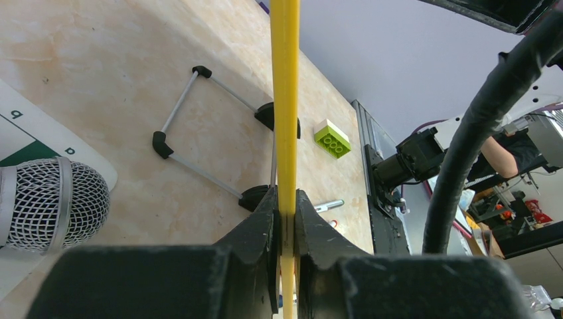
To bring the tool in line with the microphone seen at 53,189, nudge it left.
